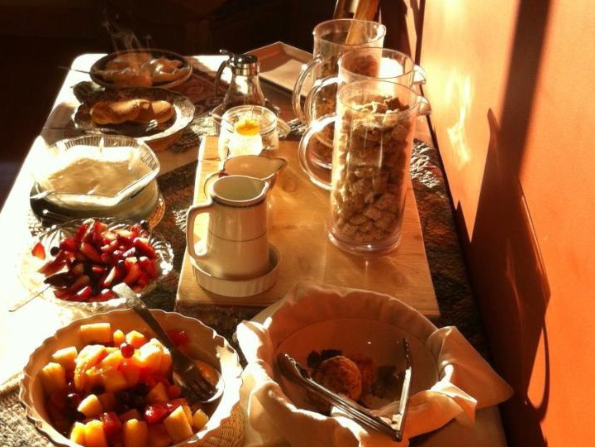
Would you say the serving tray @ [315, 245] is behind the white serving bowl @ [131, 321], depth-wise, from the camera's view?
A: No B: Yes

B

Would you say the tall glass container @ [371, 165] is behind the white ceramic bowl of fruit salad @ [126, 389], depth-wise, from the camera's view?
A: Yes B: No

A

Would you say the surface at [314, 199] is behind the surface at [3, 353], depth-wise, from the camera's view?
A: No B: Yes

B

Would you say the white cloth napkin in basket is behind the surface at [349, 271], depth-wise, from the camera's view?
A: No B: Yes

A

